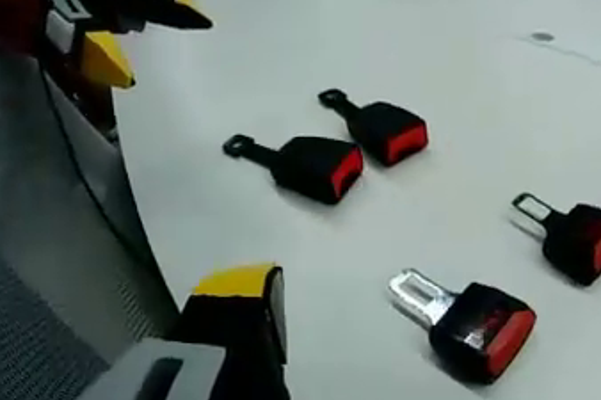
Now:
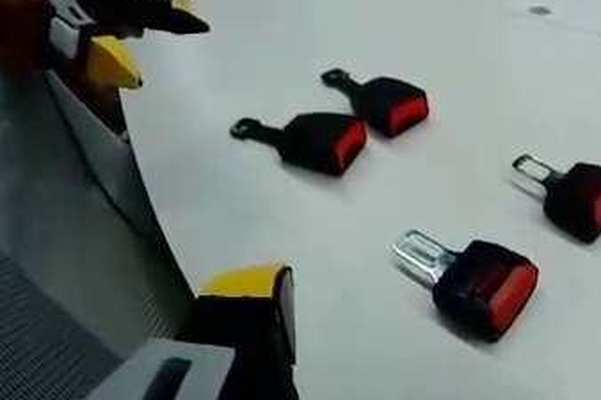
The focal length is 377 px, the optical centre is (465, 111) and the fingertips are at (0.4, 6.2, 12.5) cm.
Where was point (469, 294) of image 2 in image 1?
[467, 338]
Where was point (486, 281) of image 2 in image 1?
[484, 326]
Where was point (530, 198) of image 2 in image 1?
[529, 238]
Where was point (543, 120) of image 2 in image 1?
[543, 154]
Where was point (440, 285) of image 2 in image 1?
[437, 327]
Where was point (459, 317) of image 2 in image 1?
[455, 360]
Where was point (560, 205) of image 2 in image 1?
[560, 246]
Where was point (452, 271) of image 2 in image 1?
[450, 313]
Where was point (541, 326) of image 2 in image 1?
[537, 368]
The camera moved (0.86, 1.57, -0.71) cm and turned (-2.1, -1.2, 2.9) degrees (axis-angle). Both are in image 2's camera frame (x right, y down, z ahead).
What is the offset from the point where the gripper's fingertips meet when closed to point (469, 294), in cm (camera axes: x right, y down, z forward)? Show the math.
Match in image 1: (467, 338)
Lens distortion: too large to triangulate
Depth ≈ 18.3 cm
Right of the camera ≈ 0.2 cm
Down from the camera ≈ 9.7 cm
Offset = (right, down, depth) - fingertips = (0.2, 9.7, 18.3) - (0.4, 6.2, 12.5) = (-0.2, 3.5, 5.8) cm
Between the fingers? no
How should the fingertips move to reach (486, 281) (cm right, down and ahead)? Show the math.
Match in image 1: (484, 326)
Lens distortion: too large to triangulate
Depth ≈ 18.8 cm
Right of the camera ≈ 1.1 cm
Down from the camera ≈ 9.2 cm
Offset = (right, down, depth) - fingertips = (1.1, 9.2, 18.8) - (0.4, 6.2, 12.5) = (0.7, 3.0, 6.3) cm
Between the fingers? no
